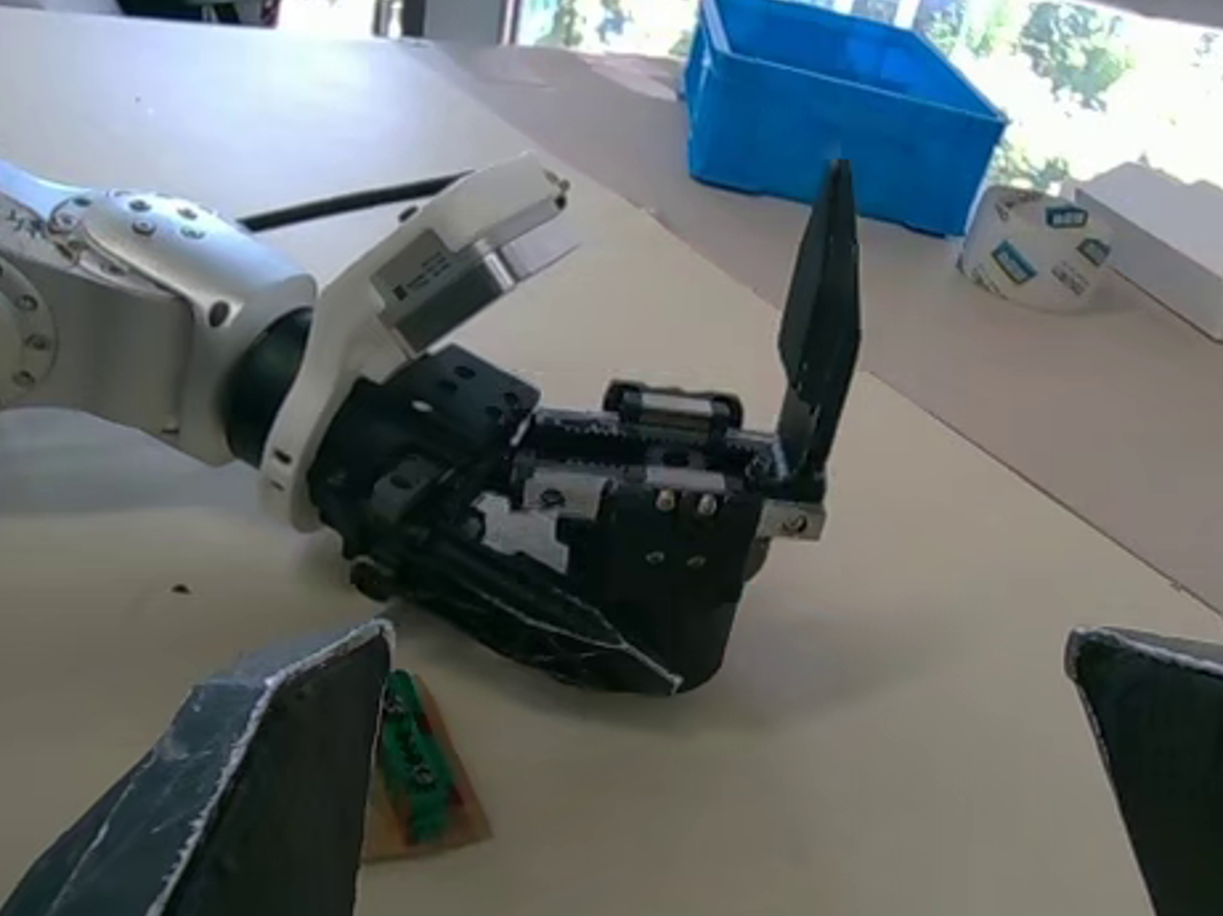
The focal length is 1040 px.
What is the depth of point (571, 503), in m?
0.25
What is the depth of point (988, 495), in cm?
40.4
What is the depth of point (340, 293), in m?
0.24
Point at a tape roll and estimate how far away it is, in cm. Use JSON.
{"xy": [1038, 248], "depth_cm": 59.1}
